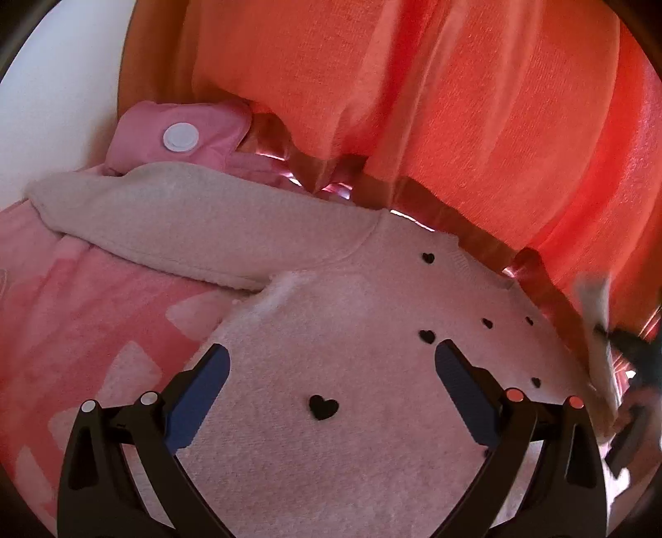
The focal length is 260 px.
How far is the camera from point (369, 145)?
0.295 m

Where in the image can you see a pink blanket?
(83, 331)

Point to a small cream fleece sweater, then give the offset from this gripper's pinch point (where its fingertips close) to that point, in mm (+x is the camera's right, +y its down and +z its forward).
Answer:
(351, 373), offset (17, 39, 41)

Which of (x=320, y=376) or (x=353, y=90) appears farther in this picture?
(x=353, y=90)

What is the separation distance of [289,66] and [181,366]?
300mm

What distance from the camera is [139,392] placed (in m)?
0.118

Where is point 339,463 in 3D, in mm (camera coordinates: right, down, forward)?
(6, 116, 120)

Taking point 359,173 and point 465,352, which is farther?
point 359,173

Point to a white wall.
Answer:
(54, 103)

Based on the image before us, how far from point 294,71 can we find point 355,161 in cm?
14.8

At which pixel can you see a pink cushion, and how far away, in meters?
(181, 132), 0.249 meters

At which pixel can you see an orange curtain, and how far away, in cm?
(414, 103), 22.4 cm

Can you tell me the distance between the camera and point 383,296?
244 mm

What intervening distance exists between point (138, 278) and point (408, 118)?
12.63 inches

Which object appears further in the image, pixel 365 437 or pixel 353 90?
pixel 353 90

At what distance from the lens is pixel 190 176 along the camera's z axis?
10.05 inches

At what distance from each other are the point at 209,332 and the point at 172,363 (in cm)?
4.0

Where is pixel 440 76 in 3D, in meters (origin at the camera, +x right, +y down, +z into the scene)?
(0.122, -0.213, 0.197)

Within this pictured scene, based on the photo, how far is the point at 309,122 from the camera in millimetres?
262

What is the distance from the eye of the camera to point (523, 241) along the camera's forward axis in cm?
29.0

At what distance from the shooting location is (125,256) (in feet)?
0.600

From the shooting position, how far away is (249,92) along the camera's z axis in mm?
242
